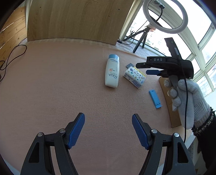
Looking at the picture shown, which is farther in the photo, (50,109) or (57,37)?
(57,37)

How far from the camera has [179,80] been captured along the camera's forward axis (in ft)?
0.487

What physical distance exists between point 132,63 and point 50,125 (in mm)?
379

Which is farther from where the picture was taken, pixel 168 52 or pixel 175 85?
pixel 168 52

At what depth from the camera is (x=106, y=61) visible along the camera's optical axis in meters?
0.304

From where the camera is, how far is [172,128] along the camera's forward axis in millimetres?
245

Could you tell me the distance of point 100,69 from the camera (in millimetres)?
271

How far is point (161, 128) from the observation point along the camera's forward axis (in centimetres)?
22.9

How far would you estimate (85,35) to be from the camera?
0.331 metres

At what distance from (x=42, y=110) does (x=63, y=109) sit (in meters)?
0.057

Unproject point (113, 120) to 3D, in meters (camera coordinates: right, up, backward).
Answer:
(0.012, -0.071, -0.199)

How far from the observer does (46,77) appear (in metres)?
0.194

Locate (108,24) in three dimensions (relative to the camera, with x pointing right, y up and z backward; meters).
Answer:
(-0.003, 0.326, -0.303)

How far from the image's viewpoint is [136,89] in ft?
0.917

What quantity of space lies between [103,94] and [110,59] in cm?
13.4

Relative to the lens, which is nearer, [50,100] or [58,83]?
[50,100]

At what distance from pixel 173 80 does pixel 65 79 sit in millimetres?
294
